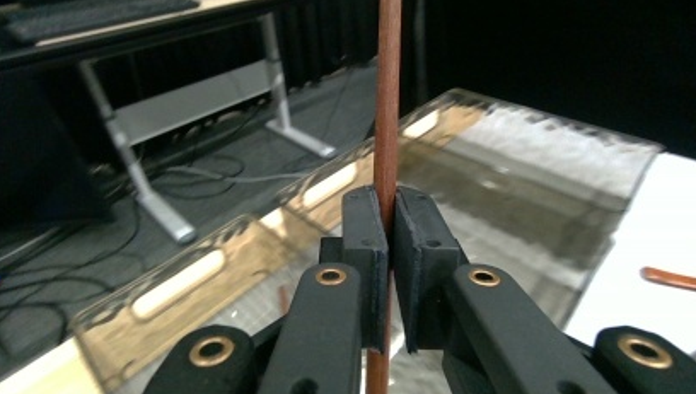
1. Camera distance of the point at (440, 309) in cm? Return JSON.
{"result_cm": 7.8}
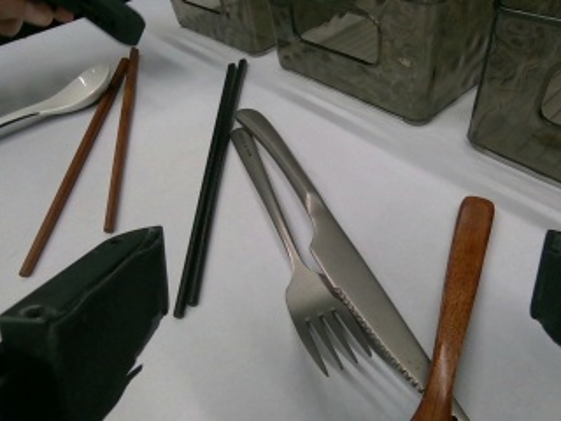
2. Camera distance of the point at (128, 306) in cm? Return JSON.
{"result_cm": 7.6}
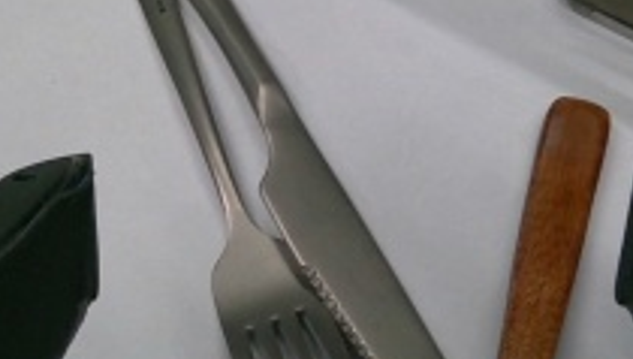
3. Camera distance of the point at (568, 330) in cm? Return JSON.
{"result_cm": 14.5}
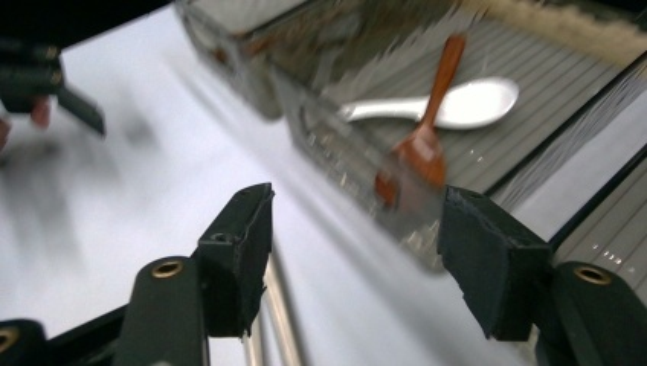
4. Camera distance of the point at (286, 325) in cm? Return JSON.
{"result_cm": 18.4}
